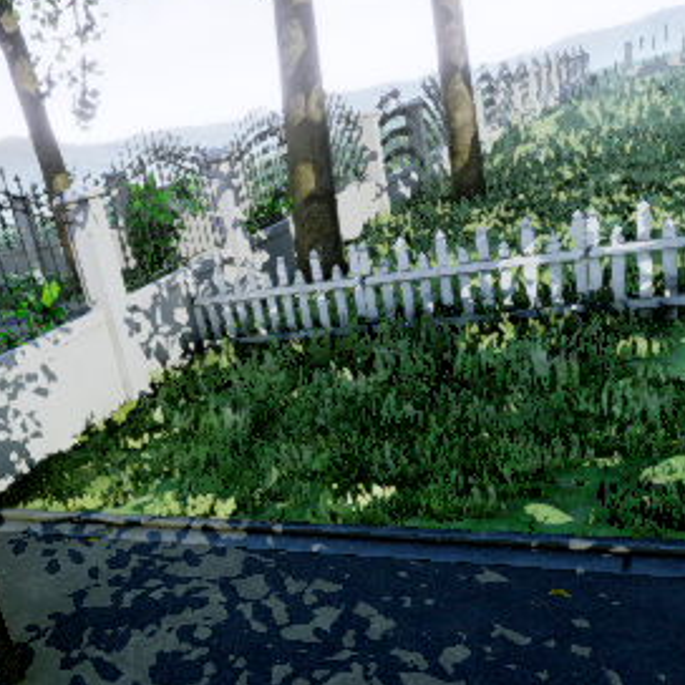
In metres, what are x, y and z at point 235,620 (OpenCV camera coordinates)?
(-0.66, 1.72, 4.76)

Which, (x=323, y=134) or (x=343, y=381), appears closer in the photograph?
(x=343, y=381)

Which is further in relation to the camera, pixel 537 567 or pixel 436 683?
pixel 537 567

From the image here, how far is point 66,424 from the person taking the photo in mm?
8391

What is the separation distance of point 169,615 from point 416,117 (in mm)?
17400

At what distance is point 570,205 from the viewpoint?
14387 mm

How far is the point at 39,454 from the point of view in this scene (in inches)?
312

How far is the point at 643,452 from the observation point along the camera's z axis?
20.2 feet

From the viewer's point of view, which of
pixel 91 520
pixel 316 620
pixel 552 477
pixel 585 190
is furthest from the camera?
pixel 585 190

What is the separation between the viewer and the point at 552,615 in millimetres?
4477

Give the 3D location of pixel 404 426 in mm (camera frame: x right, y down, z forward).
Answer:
(485, 766, 7171)

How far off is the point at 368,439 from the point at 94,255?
401cm

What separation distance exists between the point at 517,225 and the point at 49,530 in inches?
378

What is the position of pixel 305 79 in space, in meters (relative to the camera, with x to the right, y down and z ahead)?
(-0.63, -3.61, 12.00)

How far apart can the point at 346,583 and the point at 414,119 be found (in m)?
17.1

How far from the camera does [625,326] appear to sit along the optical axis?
8799 mm

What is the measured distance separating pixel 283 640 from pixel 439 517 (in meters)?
1.63

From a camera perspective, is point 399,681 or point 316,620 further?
point 316,620

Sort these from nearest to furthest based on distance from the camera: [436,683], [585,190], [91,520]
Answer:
[436,683] → [91,520] → [585,190]

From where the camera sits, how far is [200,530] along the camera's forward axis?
6.09 metres

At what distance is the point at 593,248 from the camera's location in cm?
904

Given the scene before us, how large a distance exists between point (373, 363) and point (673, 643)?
18.4 ft

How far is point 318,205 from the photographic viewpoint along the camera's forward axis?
12.2 meters
